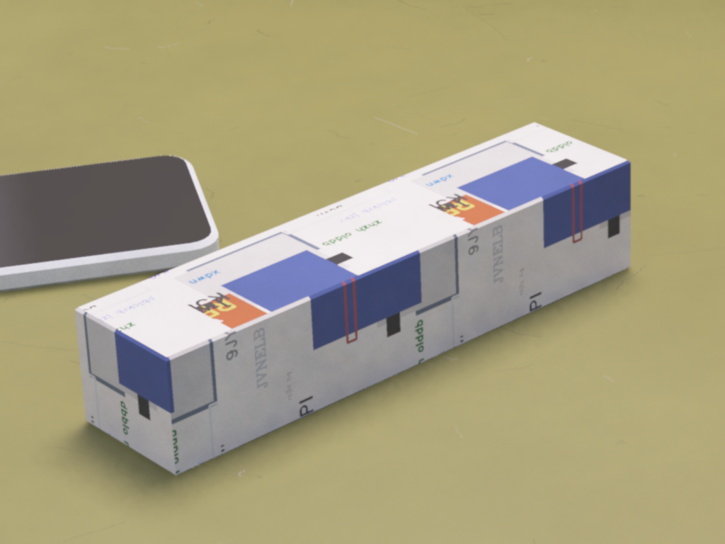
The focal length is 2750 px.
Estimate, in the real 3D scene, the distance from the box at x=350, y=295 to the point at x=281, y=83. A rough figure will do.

About 237 millimeters.

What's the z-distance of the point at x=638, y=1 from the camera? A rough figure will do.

About 1061 millimeters.

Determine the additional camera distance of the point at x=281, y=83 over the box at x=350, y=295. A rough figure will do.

About 223 millimeters.

